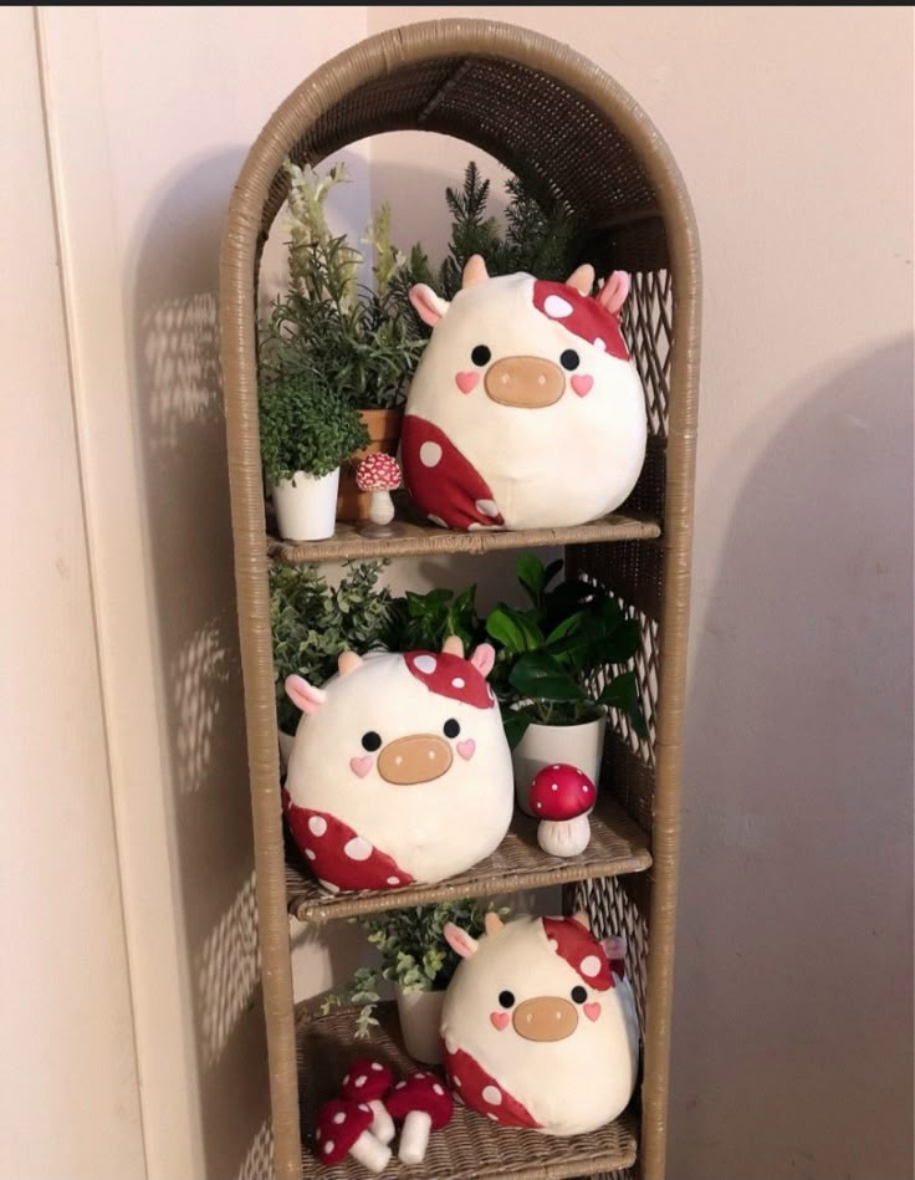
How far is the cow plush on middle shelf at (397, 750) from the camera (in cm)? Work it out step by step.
Endpoints: (395, 652), (395, 889)
Real span ≈ 23.5 cm
Span in the image = 889 - 652 = 237 px
Focal length ≈ 970 px
Distance from the camera = focal length · real span / span in the image = 970 · 23.5 / 237 = 96.2 cm
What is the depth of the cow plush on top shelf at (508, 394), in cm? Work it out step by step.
Endpoints: (478, 256), (478, 531)
Real span ≈ 26.3 cm
Span in the image = 531 - 256 = 275 px
Distance from the camera = focal length · real span / span in the image = 970 · 26.3 / 275 = 92.8 cm
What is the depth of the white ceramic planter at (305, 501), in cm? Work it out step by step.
Endpoints: (302, 472), (302, 543)
Real span ≈ 6.7 cm
Span in the image = 543 - 472 = 71 px
Distance from the camera = focal length · real span / span in the image = 970 · 6.7 / 71 = 91.5 cm
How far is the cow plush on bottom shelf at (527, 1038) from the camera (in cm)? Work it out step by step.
Endpoints: (546, 916), (548, 1136)
Real span ≈ 24.3 cm
Span in the image = √((548 - 546)² + (1136 - 916)²) = 220 px
Distance from the camera = focal length · real span / span in the image = 970 · 24.3 / 220 = 107.1 cm
